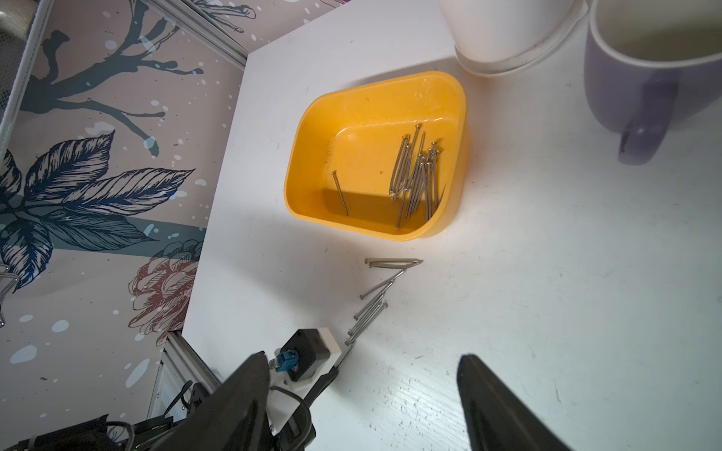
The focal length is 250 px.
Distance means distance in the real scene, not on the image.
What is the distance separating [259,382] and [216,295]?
1.836 ft

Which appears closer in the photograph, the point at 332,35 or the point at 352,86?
the point at 352,86

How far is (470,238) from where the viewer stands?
0.882 feet

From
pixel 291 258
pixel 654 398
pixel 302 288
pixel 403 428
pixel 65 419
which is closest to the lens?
pixel 654 398

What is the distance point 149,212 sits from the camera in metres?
0.60

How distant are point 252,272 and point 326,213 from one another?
0.21 m

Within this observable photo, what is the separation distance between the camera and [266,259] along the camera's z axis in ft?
1.55

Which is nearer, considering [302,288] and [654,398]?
[654,398]

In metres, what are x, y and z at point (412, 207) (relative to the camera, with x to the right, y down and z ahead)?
(0.062, -0.018, 0.309)

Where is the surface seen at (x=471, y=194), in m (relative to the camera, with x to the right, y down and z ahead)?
(0.119, -0.028, 0.275)

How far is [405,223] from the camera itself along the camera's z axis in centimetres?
31.4

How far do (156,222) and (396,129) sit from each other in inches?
24.48

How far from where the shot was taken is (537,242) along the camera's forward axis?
23.4 centimetres

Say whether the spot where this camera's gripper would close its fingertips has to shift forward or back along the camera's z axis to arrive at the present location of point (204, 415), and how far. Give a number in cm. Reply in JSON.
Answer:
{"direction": "back", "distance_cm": 3.0}

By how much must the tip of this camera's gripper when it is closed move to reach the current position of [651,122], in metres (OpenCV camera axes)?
(0.156, -0.101, 0.041)

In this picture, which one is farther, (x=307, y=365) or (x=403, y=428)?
(x=403, y=428)

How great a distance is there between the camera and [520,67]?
26.1 centimetres

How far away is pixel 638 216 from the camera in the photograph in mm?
199

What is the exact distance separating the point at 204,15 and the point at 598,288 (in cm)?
85.0

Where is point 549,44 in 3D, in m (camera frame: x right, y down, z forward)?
(0.180, -0.160, 0.243)

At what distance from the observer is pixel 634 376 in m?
0.19

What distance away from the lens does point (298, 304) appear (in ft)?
1.32

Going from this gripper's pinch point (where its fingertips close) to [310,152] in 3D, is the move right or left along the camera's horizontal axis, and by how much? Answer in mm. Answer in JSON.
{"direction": "left", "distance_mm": 79}

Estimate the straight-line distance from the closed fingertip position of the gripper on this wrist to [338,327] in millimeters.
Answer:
269

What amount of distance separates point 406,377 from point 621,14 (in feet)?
1.11

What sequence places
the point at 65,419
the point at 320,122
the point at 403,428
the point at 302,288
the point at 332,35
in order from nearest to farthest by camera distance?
the point at 403,428 < the point at 320,122 < the point at 302,288 < the point at 332,35 < the point at 65,419

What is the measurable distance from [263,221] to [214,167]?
31.4cm
